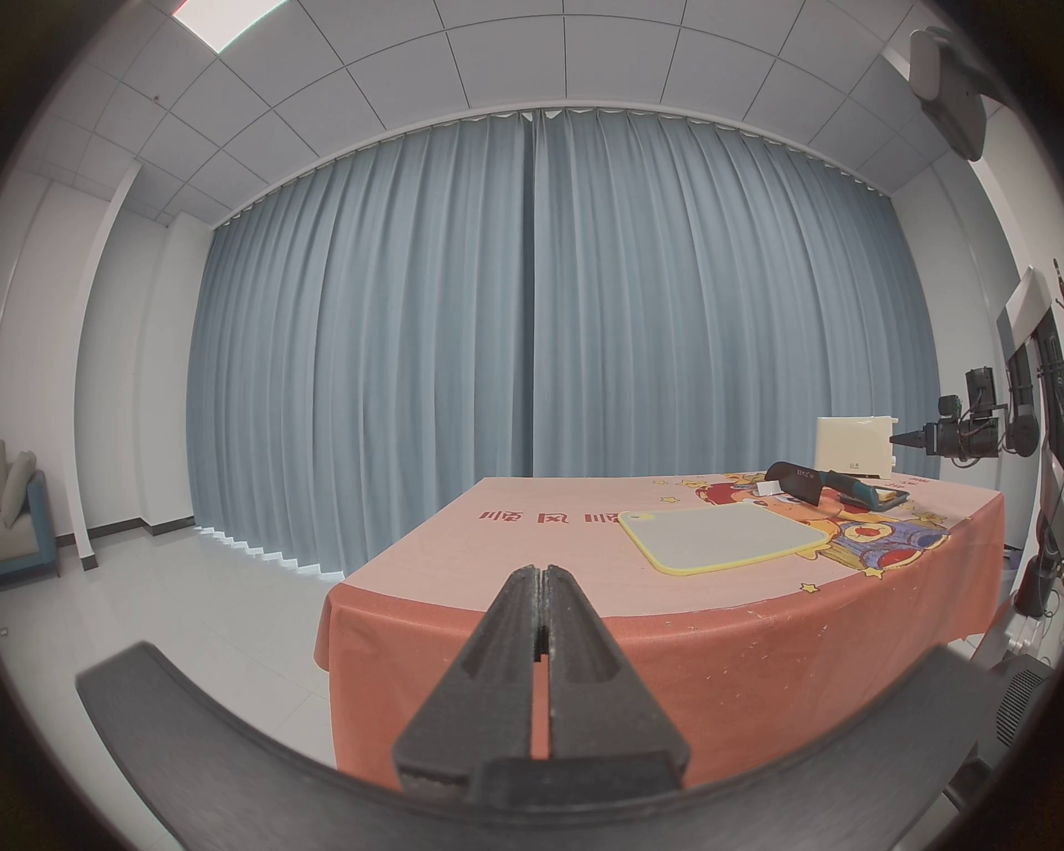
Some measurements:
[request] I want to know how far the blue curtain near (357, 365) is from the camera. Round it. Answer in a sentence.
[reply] The blue curtain near (357, 365) is at a depth of 1.35 m.
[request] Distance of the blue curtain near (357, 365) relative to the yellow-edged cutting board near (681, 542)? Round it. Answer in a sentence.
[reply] Going straight from the yellow-edged cutting board near (681, 542) to the blue curtain near (357, 365) covers 1.56 m.
